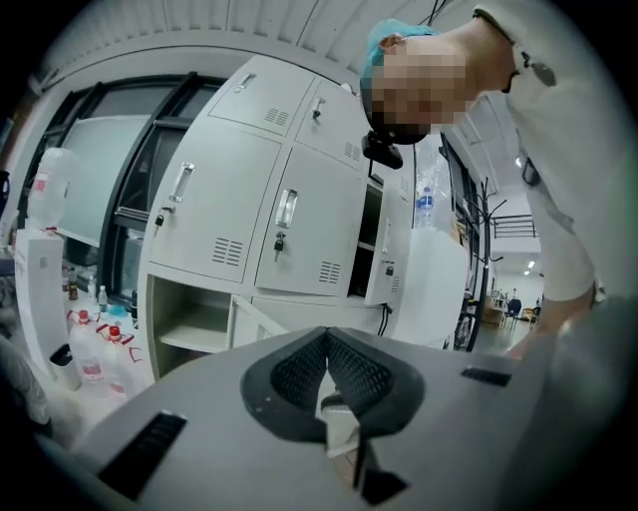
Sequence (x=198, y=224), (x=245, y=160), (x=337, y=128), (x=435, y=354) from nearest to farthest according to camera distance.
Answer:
1. (x=435, y=354)
2. (x=198, y=224)
3. (x=245, y=160)
4. (x=337, y=128)

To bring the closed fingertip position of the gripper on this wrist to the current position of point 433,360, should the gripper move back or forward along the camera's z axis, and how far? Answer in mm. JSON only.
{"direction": "back", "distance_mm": 58}

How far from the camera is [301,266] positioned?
1.338ft

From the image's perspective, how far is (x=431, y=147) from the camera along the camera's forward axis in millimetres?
727

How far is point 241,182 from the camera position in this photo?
344 millimetres

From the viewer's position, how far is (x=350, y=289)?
1.761 feet

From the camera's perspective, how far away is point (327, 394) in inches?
17.29

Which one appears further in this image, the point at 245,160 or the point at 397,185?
the point at 397,185

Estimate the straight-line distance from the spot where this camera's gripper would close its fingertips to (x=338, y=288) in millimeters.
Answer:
360

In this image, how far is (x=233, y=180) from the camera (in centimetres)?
33.5

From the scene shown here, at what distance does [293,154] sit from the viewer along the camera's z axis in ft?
1.297

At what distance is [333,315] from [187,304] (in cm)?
67.9

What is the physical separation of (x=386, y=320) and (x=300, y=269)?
1.284 ft

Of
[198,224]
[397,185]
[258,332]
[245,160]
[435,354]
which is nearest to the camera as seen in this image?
[435,354]

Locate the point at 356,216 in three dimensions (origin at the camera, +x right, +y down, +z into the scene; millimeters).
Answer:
(118, -128, 486)

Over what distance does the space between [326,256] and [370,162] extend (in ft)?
1.357

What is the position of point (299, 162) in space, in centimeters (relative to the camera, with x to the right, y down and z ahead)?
(-6.3, -27.3, 40.3)

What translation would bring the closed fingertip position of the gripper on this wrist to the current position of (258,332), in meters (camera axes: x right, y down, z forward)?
(-0.128, 0.098, 0.148)

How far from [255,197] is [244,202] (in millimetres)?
31

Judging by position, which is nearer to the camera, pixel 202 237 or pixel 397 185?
pixel 202 237

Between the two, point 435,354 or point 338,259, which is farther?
point 338,259

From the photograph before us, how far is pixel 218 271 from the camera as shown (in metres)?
0.329

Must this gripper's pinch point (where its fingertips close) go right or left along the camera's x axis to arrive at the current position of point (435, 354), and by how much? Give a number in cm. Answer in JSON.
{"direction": "right", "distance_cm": 4.8}

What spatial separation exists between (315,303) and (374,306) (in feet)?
0.795

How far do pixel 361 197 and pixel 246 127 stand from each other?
1.403 ft

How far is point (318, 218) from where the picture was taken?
430 millimetres

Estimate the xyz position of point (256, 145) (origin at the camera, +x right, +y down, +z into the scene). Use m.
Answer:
(-0.181, -0.309, 0.352)
